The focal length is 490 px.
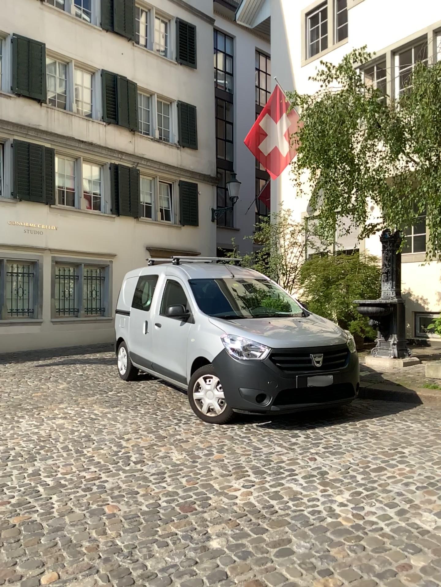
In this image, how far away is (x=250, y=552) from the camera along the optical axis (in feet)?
8.23

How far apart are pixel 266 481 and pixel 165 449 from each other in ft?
3.49

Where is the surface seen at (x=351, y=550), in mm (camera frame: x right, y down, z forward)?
(664, 1323, 2496)

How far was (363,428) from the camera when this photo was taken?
4523 millimetres

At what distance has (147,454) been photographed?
13.1 ft

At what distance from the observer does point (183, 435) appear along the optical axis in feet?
14.7

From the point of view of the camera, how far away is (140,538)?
106 inches

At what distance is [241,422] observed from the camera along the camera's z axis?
4.91m

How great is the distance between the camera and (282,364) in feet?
16.0

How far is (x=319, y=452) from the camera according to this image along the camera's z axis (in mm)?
3955

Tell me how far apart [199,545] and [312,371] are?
2.65m

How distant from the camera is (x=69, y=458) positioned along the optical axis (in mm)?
3861

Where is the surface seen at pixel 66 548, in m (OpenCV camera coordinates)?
(-0.83, 1.37, 2.61)

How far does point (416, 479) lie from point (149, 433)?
2336 mm

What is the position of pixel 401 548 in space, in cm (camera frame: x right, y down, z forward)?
(92, 131, 250)
